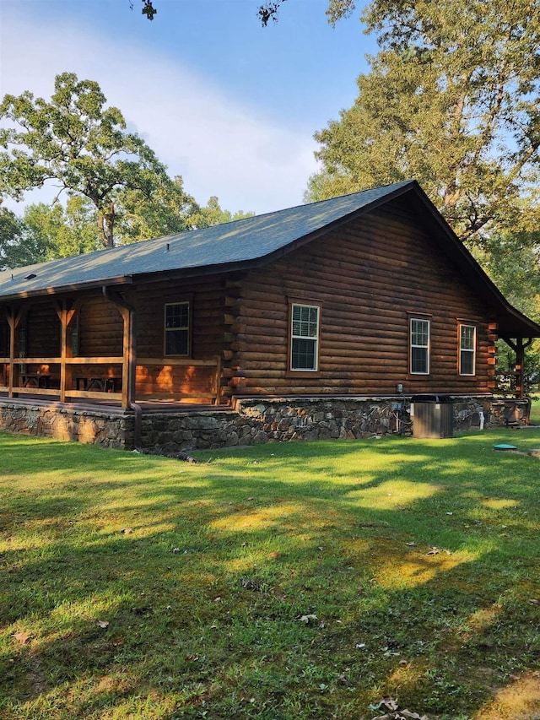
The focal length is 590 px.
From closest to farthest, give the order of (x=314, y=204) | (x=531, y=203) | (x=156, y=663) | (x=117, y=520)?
(x=156, y=663)
(x=117, y=520)
(x=314, y=204)
(x=531, y=203)

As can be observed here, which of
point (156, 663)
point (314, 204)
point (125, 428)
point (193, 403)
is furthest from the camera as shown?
point (314, 204)

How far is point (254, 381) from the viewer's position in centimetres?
1278

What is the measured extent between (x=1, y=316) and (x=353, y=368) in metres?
12.2

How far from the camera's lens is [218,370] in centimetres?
1237

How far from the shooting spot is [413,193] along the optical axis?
15828 millimetres

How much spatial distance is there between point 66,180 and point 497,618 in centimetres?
4079

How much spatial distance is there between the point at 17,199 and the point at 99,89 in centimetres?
933

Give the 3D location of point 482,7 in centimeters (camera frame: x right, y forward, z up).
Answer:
(878, 2439, 1459)

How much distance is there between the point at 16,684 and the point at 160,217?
43835 millimetres

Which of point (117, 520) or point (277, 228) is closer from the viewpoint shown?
point (117, 520)

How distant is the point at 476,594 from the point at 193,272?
27.1 feet

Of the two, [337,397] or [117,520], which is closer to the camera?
[117,520]

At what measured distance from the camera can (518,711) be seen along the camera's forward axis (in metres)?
2.83

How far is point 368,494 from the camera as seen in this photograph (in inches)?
295

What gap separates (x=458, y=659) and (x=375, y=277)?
42.8ft

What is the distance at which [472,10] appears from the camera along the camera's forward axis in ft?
81.9

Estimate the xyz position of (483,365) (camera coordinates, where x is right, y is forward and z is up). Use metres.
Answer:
(7.03, 19.45, -0.19)

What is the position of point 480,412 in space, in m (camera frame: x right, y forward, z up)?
(6.66, 18.66, -1.66)

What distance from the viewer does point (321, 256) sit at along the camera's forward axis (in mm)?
14180

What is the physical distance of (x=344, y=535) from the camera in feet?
17.6

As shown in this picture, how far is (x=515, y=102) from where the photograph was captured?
85.3 feet

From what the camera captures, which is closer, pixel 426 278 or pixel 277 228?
pixel 277 228
